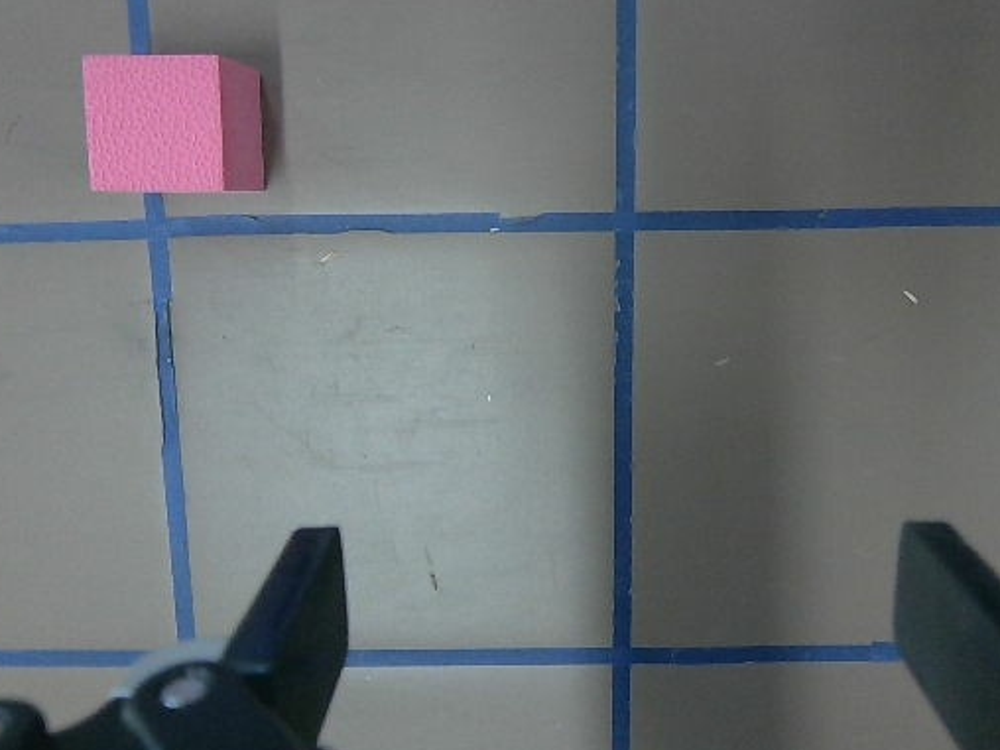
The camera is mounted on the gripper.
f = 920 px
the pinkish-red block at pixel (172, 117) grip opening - 8 centimetres
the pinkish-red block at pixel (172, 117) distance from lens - 41 centimetres
